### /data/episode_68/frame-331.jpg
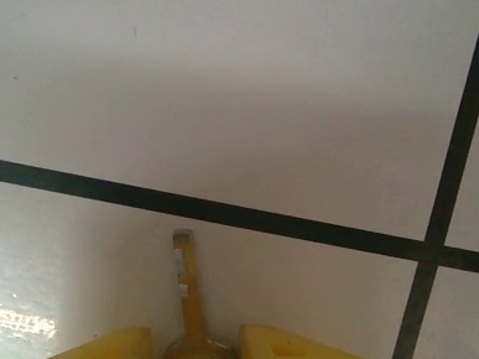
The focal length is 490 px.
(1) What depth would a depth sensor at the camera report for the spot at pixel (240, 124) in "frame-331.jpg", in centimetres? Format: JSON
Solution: {"value_cm": 9}
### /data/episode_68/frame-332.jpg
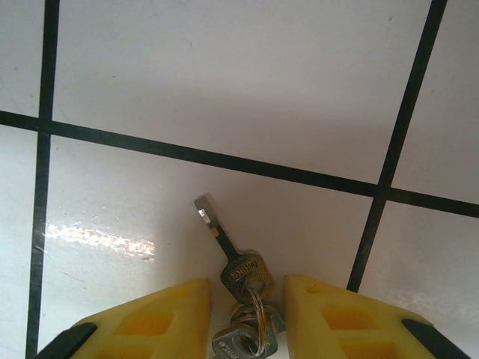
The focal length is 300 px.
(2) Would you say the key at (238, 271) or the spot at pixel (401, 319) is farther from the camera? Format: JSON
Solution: {"value": "key at (238, 271)"}
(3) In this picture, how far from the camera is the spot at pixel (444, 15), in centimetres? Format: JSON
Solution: {"value_cm": 8}
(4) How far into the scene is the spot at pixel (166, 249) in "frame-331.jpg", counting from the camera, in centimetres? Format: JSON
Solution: {"value_cm": 9}
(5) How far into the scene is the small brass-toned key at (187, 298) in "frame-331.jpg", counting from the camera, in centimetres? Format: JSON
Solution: {"value_cm": 9}
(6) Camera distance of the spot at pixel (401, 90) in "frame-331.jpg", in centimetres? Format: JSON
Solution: {"value_cm": 9}
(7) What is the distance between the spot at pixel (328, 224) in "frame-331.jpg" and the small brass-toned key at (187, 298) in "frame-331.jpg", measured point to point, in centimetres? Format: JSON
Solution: {"value_cm": 3}
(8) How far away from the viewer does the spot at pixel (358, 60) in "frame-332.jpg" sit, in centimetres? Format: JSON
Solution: {"value_cm": 8}
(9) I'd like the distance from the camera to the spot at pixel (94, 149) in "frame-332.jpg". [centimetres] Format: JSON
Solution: {"value_cm": 9}
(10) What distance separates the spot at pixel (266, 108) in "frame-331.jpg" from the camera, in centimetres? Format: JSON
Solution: {"value_cm": 9}
